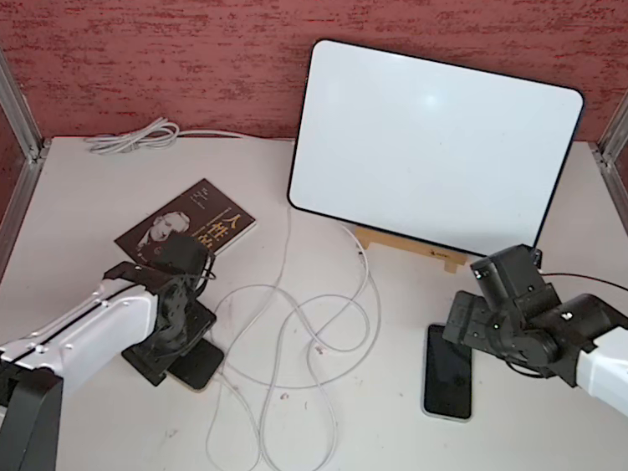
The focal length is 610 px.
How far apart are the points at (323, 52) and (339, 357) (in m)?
0.477
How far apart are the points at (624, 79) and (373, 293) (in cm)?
64.0
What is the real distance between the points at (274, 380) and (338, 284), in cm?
19.8
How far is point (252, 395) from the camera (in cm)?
89.9
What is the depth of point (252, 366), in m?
0.930
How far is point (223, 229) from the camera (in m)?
1.073
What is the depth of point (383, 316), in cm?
98.8
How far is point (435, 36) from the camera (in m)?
1.077
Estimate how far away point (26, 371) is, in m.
0.477
